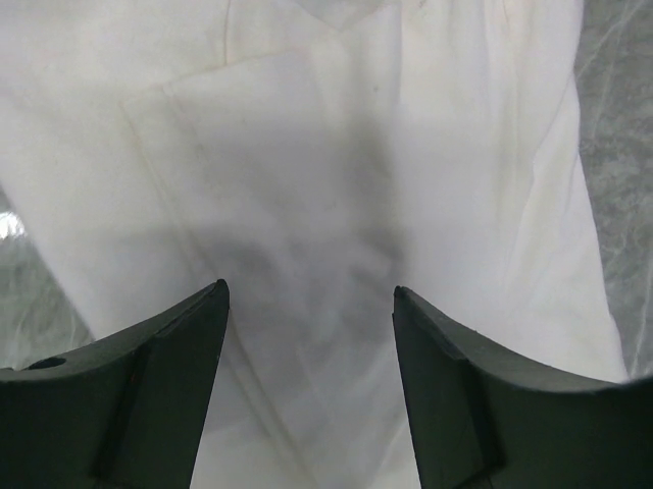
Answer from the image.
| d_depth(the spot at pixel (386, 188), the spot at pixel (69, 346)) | 4 cm |
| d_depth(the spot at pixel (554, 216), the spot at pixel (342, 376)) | 4 cm |
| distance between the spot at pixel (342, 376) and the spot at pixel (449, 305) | 6 cm |
